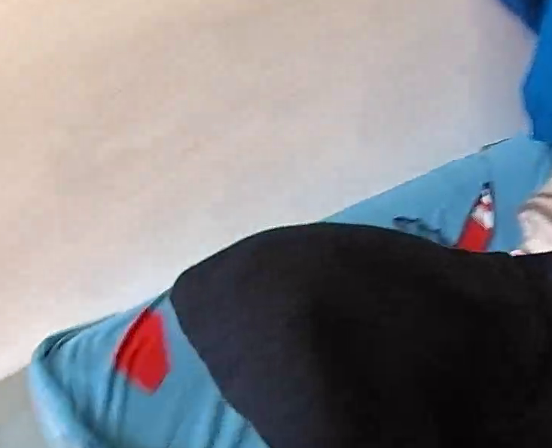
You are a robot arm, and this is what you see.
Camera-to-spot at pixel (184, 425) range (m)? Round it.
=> 0.44 meters
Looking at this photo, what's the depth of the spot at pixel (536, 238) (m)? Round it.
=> 0.48 meters
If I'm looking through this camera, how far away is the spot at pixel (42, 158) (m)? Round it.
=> 0.49 meters
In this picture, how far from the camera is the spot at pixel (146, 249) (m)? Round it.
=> 0.53 meters
